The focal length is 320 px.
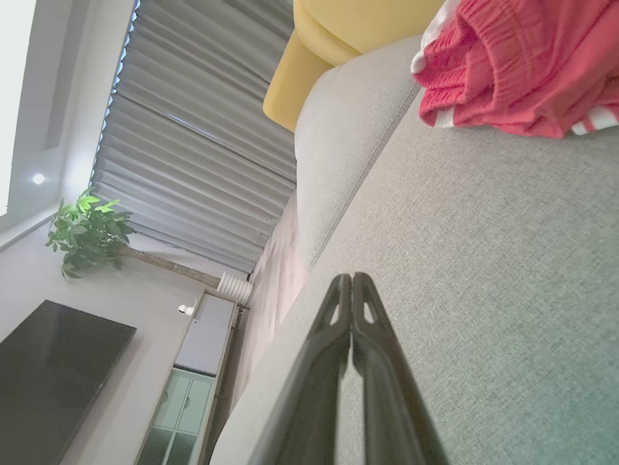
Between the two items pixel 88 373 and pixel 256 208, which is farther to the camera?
pixel 256 208

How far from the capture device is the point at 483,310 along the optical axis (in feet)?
0.514

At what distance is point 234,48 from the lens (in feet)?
11.192

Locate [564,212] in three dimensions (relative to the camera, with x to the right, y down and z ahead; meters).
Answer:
(0.122, -0.010, 0.138)

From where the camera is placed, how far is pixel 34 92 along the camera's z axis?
9.677 ft

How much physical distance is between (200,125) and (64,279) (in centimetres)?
200.5

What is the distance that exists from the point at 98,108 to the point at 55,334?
2309 millimetres

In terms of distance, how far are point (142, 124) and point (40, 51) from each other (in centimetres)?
100.9

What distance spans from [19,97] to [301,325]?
3.494m

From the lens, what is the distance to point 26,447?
6.031 ft

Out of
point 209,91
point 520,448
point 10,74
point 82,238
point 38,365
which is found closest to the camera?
point 520,448

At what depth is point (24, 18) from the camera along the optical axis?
96.84 inches

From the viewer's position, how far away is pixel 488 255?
0.551ft

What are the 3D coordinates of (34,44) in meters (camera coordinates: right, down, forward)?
(-2.133, -1.460, 2.715)

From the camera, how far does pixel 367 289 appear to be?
9.2cm

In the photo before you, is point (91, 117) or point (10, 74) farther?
point (91, 117)

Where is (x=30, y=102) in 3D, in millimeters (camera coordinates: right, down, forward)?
(-2354, -1097, 2957)

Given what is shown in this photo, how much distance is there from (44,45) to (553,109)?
3.813 meters

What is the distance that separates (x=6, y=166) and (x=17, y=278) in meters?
0.948

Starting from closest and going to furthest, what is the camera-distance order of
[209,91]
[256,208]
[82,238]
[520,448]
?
[520,448] → [82,238] → [209,91] → [256,208]

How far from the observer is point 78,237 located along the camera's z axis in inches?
125.13

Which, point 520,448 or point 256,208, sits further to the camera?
point 256,208

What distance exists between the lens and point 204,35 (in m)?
3.358
